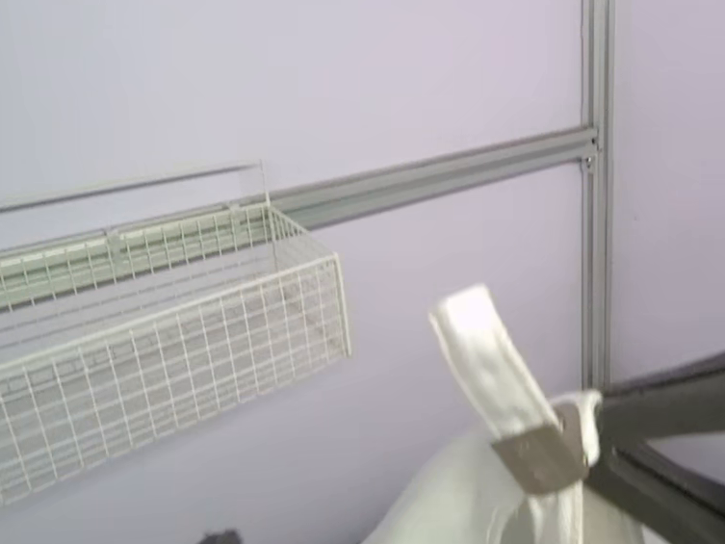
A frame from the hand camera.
The estimated depth of point <207, 194> from the camera is 623 millimetres.
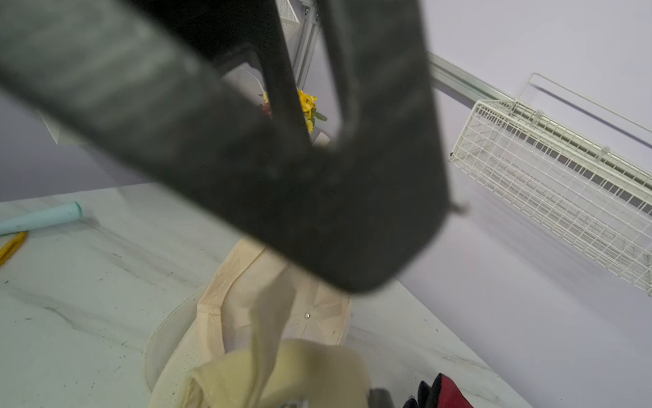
The estimated depth of point <457, 93> from the camera is 568 millimetres.
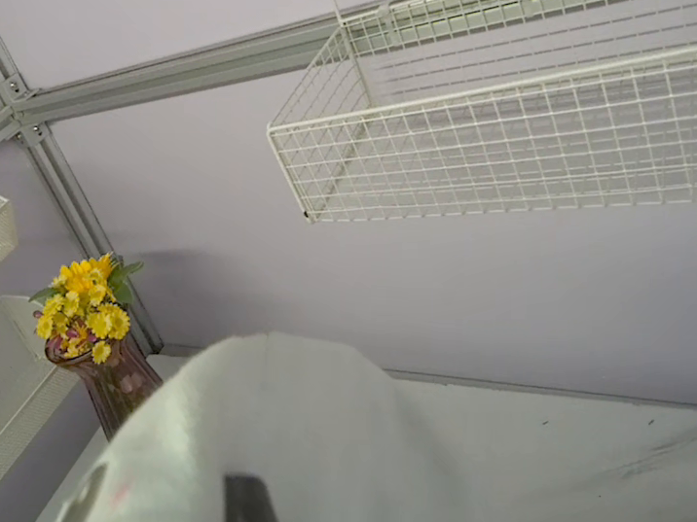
The estimated depth of point <92, 243> from the camera is 897 millimetres.
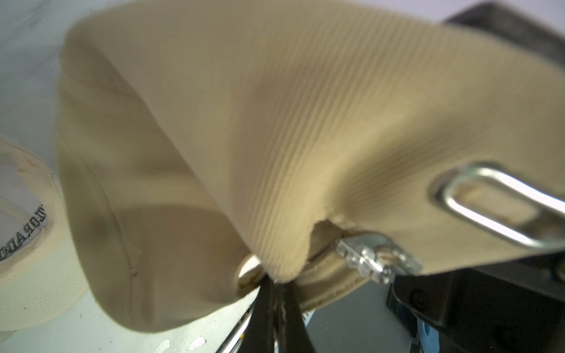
The estimated depth of point <469, 302> from the camera is 74 millimetres.
